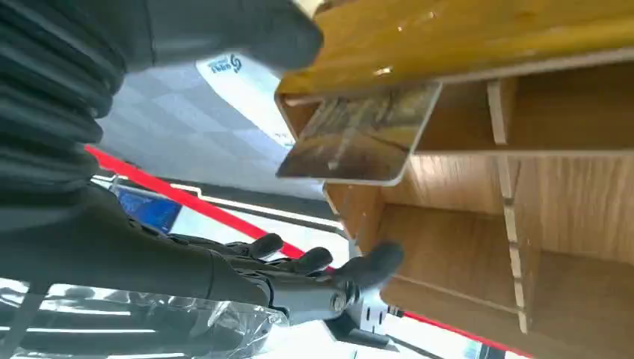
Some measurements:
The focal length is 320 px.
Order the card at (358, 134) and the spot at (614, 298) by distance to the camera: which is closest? I'd say the card at (358, 134).
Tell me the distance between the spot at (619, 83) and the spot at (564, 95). Roughly 1.4 centimeters in a straight line.
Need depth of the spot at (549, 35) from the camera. It's about 8.7 centimeters away.
